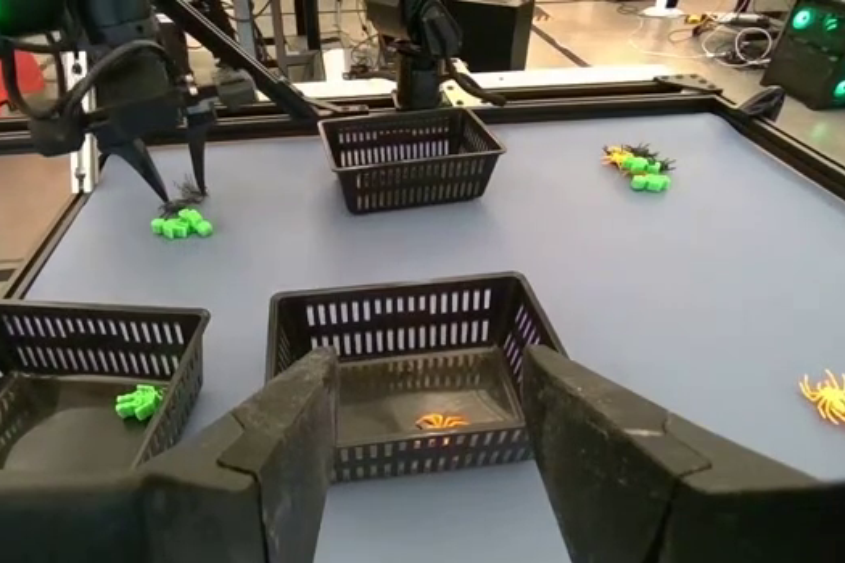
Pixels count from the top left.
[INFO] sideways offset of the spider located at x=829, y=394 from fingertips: right 25.5 cm
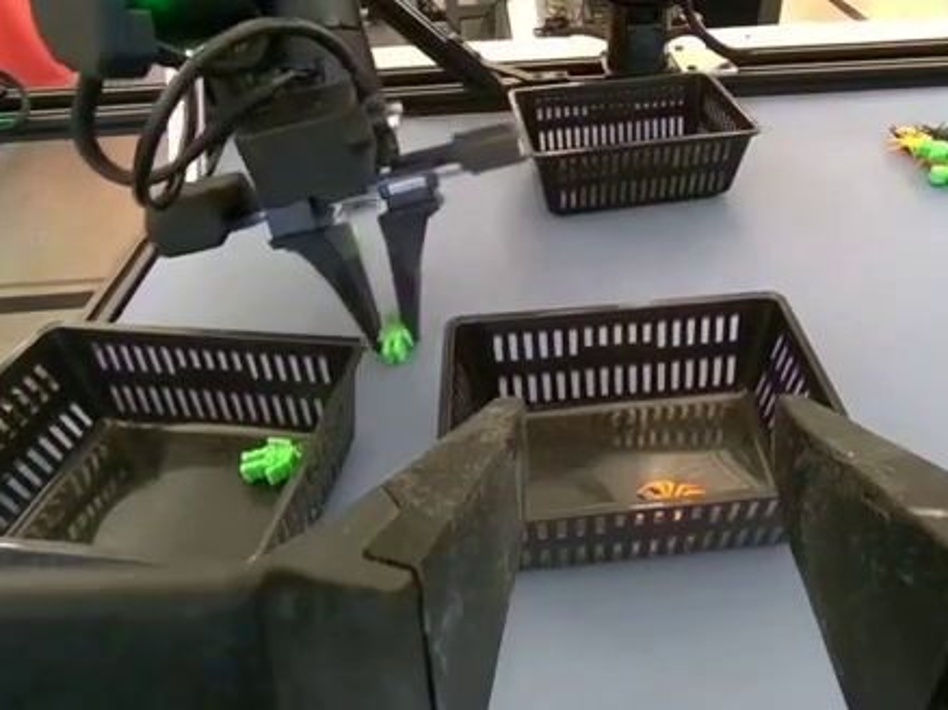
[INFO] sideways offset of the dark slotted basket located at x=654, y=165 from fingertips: right 3.6 cm
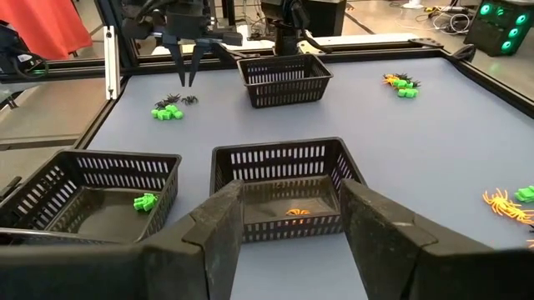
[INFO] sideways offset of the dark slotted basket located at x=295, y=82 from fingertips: right 3.8 cm
